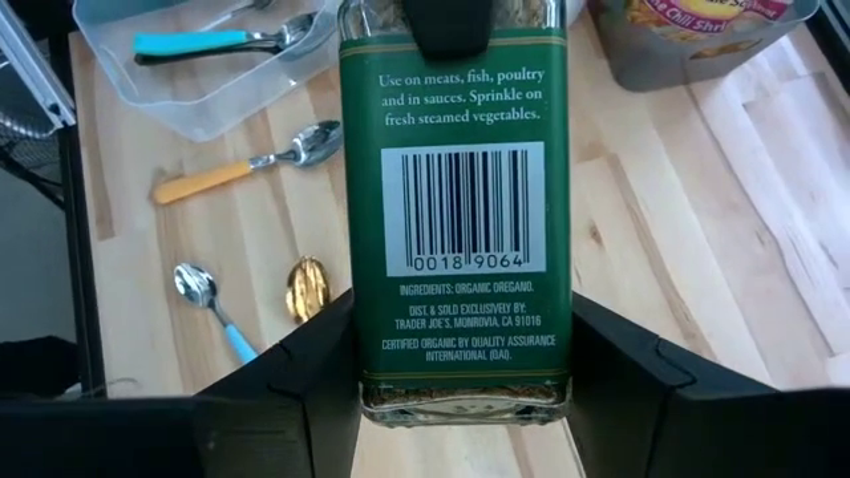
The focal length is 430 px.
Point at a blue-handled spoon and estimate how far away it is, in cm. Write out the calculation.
Location: (193, 279)
Edge pixels: (179, 266), (253, 348)
Size in the image = √((253 - 179)² + (348 - 266)²) = 110 px
Actual size ≈ 9.5 cm
Distance = focal length × actual size / size in the image = 430 × 9.5 / 110 = 37.1 cm
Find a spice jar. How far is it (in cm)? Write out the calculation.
Location: (453, 64)
Edge pixels: (349, 214), (568, 208)
Size in the image = √((568 - 349)² + (214 - 208)²) = 219 px
Actual size ≈ 4.0 cm
Distance = focal length × actual size / size in the image = 430 × 4.0 / 219 = 7.9 cm
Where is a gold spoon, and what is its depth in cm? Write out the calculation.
Location: (308, 290)
Edge pixels: (287, 294), (328, 284)
Size in the image = √((328 - 287)² + (294 - 284)²) = 42 px
Actual size ≈ 3.6 cm
Distance = focal length × actual size / size in the image = 430 × 3.6 / 42 = 36.9 cm
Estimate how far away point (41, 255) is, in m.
1.22
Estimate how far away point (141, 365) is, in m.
0.37
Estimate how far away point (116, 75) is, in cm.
36.9
